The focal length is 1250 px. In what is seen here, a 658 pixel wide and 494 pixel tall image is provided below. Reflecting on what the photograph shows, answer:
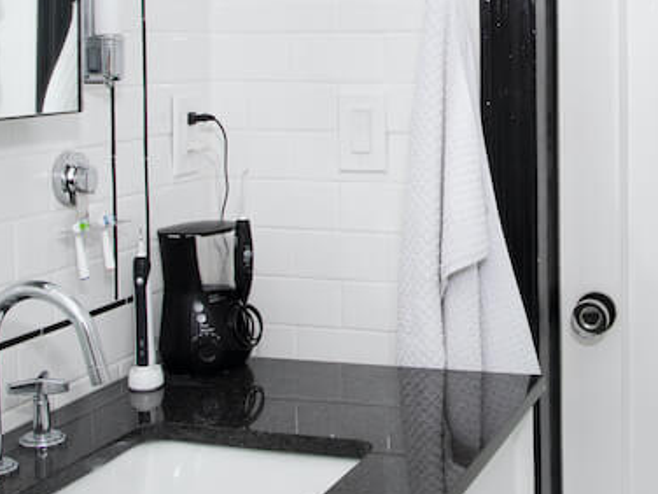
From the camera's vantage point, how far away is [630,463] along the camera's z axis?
2.06m

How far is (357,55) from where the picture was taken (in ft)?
6.63

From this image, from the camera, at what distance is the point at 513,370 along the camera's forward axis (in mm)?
1915

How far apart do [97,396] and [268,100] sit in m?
0.56

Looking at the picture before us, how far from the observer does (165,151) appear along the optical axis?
2.01m

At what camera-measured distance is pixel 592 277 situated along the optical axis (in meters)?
2.04

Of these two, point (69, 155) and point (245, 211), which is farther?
point (245, 211)

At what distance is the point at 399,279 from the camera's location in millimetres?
1944

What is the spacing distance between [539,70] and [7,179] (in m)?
0.81

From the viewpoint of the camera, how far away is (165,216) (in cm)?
202

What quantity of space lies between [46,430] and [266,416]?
287mm

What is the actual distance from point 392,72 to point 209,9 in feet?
1.11

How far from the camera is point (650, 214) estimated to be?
200cm

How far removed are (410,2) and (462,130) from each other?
246 millimetres

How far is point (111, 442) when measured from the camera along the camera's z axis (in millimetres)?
1640

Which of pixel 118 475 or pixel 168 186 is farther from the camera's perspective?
pixel 168 186

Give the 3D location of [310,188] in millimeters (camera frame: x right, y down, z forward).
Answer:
(-29, -98, 2085)

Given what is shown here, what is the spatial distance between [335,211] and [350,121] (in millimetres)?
151

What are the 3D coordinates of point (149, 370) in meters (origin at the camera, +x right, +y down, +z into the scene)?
(-0.25, 0.17, 1.86)

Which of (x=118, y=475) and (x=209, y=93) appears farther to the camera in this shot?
(x=209, y=93)

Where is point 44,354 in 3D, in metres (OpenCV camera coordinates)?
(-0.38, 0.14, 1.76)
